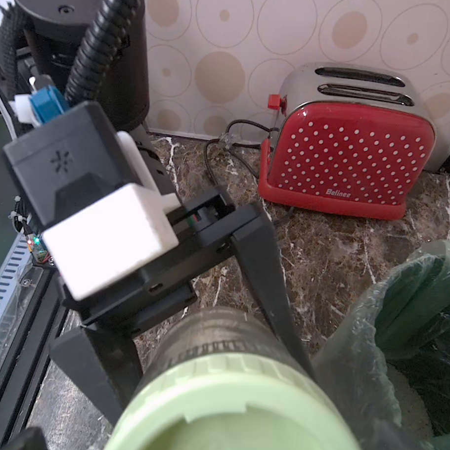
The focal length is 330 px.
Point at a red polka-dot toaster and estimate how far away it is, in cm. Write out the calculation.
Pixel: (345, 157)
Edge pixels: (280, 129), (429, 154)
Size in the image = √((429 − 280)² + (154 − 129)²) = 151 px
Physical size ≈ 24.0 cm
Distance = focal length × physical size ÷ size in the image = 330 × 24.0 ÷ 151 = 52.5 cm
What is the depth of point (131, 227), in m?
0.092
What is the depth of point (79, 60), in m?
0.110
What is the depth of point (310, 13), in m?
0.574
